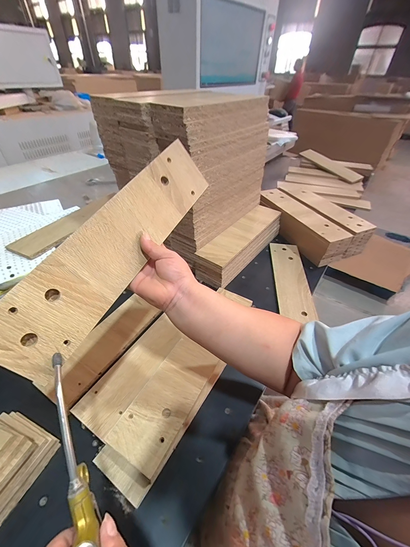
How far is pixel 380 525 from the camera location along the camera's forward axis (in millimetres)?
166

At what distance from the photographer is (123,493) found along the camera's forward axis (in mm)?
326

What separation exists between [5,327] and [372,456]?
0.340 meters

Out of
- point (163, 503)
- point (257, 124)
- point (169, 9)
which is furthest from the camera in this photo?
point (169, 9)

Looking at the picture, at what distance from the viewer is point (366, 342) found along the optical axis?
0.232 m

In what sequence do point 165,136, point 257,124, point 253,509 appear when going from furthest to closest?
point 257,124
point 165,136
point 253,509

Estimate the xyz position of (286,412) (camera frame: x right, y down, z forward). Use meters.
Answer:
(0.088, 0.151, 0.252)

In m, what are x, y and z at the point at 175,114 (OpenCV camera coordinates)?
(-0.057, -0.303, 0.443)

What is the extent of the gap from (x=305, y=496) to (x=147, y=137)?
58.5 cm

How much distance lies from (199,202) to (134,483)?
531 millimetres

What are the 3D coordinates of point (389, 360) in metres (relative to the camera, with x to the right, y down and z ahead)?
(0.164, 0.078, 0.206)

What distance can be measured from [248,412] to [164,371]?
168mm

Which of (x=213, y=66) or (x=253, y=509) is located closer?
(x=253, y=509)

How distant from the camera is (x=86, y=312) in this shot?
0.280 m

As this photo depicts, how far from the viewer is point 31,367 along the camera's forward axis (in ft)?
0.793

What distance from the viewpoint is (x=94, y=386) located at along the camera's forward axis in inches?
17.04

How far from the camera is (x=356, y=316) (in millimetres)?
1797

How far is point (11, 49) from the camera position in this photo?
5.882 feet

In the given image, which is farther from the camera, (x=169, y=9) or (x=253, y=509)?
(x=169, y=9)

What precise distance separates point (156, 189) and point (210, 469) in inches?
17.16

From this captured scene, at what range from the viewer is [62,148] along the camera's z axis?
2055 mm

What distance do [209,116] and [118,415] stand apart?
1.950 feet

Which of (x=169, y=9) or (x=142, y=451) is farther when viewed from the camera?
(x=169, y=9)
